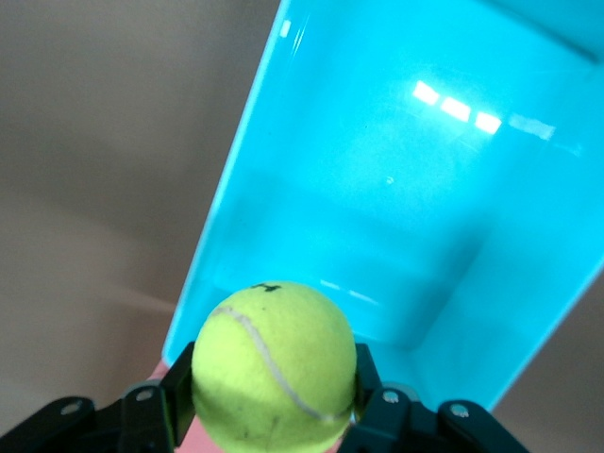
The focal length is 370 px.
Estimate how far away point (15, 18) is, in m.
0.250
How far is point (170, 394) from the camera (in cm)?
11.8
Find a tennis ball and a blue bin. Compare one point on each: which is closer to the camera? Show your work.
Tennis ball: at (274, 365), depth ≈ 11.7 cm
Blue bin: at (413, 174), depth ≈ 31.6 cm
Comparison: 11.7 < 31.6
Answer: tennis ball
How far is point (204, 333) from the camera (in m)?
0.133
